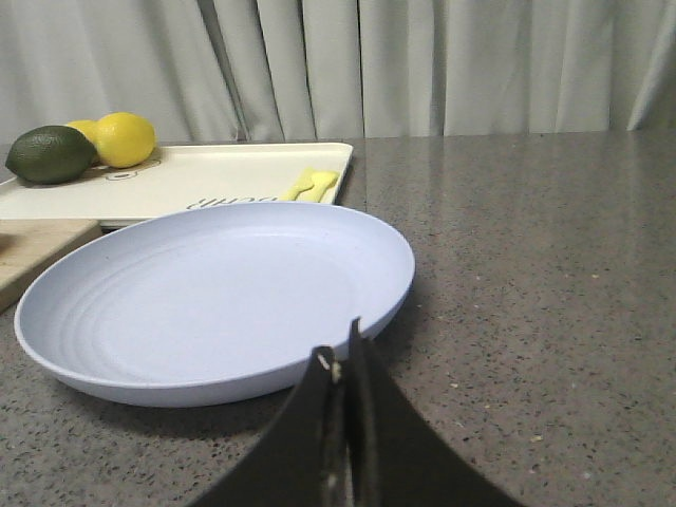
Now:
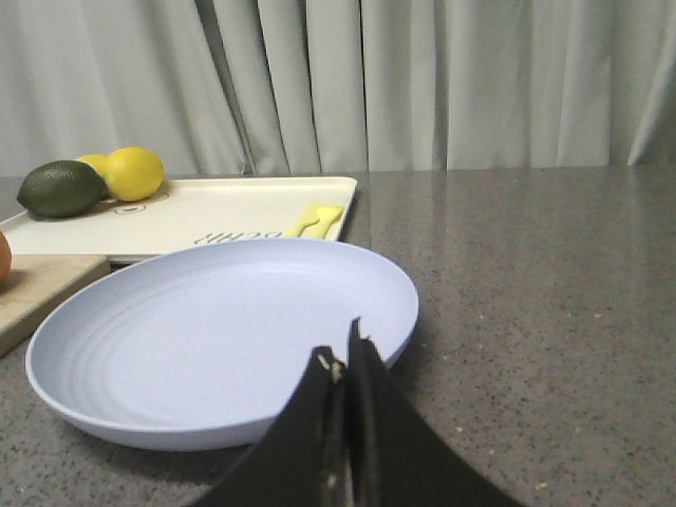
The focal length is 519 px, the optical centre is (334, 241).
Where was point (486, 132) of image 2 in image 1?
[484, 97]
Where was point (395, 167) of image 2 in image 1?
[392, 133]
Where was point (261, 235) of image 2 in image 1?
[255, 200]
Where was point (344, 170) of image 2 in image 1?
[340, 136]
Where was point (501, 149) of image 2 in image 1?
[499, 115]
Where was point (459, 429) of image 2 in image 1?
[455, 385]
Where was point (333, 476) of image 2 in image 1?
on the gripper
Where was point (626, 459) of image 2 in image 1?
[623, 413]
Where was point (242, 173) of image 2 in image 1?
[236, 140]
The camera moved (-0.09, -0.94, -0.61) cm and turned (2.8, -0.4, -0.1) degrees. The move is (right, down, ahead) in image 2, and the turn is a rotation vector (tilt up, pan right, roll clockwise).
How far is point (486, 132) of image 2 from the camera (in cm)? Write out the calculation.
Same point in image 1: (484, 97)
Lens distortion: small
Corrected for the turn = (484, 97) rotated by (-2.8, 0.4, 0.1) degrees = (486, 124)
Disparity in y = 124 - 132 = -8 px, too small to triangulate
Depth ~ 72.3 cm
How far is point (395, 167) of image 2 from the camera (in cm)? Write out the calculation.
Same point in image 1: (392, 133)
Lens distortion: small
Corrected for the turn = (392, 133) rotated by (-2.8, 0.4, 0.1) degrees = (395, 159)
Disparity in y = 159 - 167 = -8 px, too small to triangulate
Depth ~ 76.7 cm
